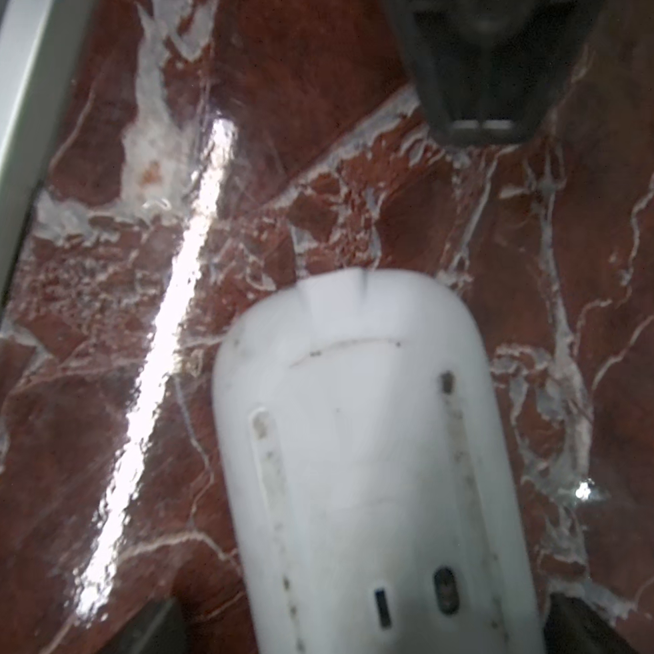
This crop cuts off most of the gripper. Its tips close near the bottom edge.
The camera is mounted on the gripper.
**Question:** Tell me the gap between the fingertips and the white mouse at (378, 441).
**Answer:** approx 42 mm

